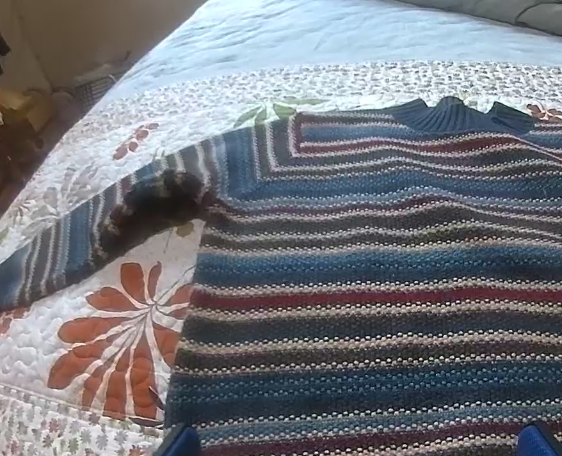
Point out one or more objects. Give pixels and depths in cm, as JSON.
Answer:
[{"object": "striped sweater", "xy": [456, 313], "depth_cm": 25.8}, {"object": "bed", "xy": [244, 37], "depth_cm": 90.7}]

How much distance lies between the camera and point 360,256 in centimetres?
31.1

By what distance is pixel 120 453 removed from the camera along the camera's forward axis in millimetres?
248

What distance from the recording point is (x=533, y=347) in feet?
0.734

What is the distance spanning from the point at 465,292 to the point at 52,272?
17.27 inches

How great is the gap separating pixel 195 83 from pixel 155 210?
0.435 m

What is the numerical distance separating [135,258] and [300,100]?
33.9 cm

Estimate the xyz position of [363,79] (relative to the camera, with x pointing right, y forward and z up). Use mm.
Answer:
(122, 602, 247)

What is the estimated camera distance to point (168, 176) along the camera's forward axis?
0.374m

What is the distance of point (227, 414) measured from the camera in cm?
25.0

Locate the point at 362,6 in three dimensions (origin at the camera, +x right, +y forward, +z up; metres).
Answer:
(0.187, 0.957, 0.630)

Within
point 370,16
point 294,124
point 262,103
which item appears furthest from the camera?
point 370,16

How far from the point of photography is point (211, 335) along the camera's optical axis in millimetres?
292

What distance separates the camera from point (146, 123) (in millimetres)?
628

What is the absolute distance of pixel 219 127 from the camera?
545mm

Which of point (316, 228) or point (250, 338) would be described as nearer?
point (250, 338)

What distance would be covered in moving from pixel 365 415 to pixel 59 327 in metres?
0.304
